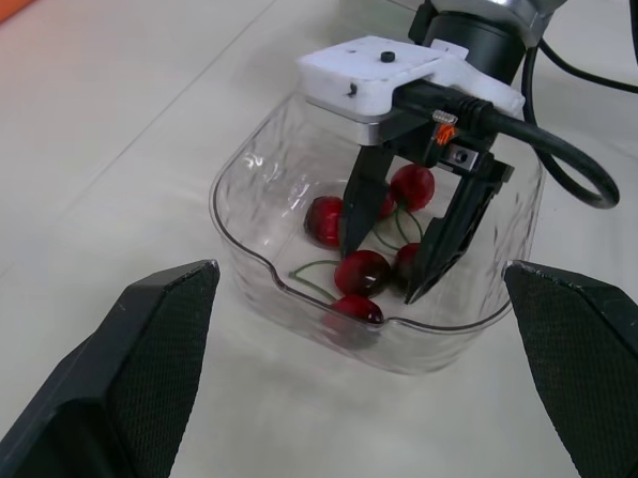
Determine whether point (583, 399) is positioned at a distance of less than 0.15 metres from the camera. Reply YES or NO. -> YES.
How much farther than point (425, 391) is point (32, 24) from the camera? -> 0.188 metres, approximately.
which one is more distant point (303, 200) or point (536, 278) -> It's point (303, 200).
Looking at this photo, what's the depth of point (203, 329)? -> Somewhere near 0.090 metres.
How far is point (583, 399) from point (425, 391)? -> They're about 0.162 metres apart.
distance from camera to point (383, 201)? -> 0.260 metres.
